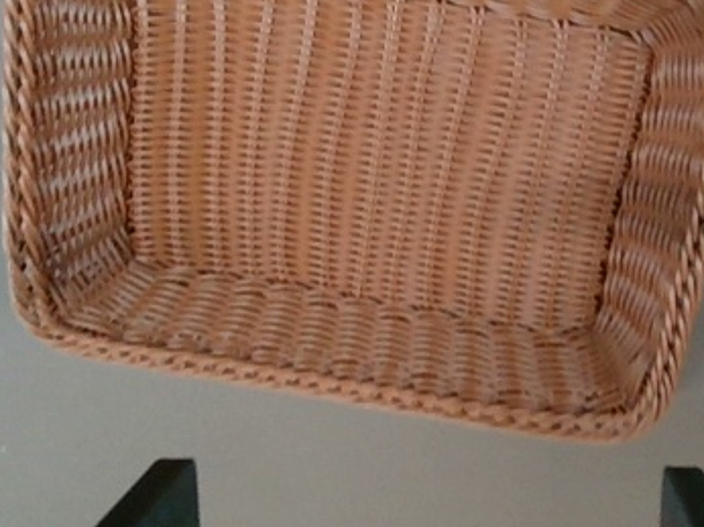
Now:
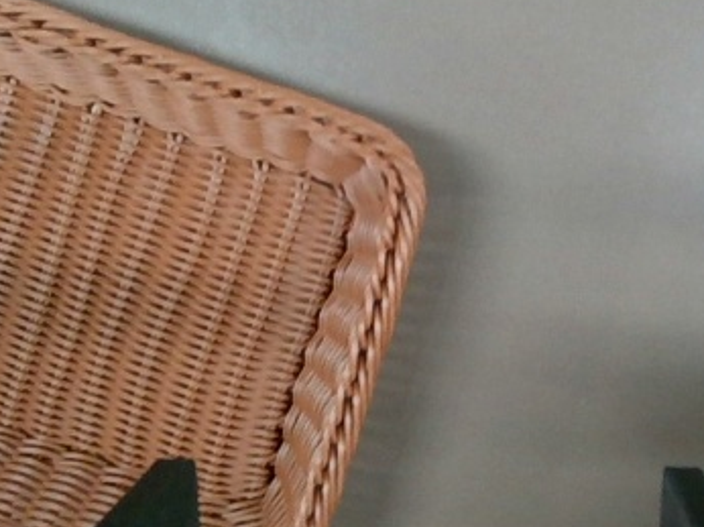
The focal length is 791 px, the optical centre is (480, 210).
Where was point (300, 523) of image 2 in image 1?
[666, 335]
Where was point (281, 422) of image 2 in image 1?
[605, 256]
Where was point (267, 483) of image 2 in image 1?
[596, 311]
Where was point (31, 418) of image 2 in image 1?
[379, 286]
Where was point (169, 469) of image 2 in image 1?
on the gripper
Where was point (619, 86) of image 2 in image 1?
out of view
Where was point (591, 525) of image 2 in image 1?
out of view
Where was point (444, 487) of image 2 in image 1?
out of view
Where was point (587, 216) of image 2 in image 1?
out of view
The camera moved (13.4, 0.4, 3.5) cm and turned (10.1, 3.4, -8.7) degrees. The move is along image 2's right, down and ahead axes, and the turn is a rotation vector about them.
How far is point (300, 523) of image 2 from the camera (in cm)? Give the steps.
In image 1: (666, 335)
Lens distortion: small
With the camera's turn undone = (666, 335) rotated by (-10.1, -3.4, 8.7) degrees = (592, 505)
Shift in x = 592 − 300 = 292 px
Pixels from centre = 592 − 480 = 112 px
Depth = (focal length × move right − pixels from centre × move ahead) ÷ shift = (791 × 13.4 − 112 × 3.5) ÷ 292 = (10599.4 − 392) ÷ 292 = 10207.4 ÷ 292 = 35.0 cm
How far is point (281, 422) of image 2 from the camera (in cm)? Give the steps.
In image 1: (605, 256)
Lens distortion: small
With the camera's turn undone = (605, 256) rotated by (-10.1, -3.4, 8.7) degrees = (541, 413)
Shift in x = 541 − 281 = 260 px
Pixels from centre = 541 − 480 = 61 px
Depth = (focal length × move right − pixels from centre × move ahead) ÷ shift = (791 × 13.4 − 61 × 3.5) ÷ 260 = (10599.4 − 213.5) ÷ 260 = 10385.9 ÷ 260 = 39.9 cm
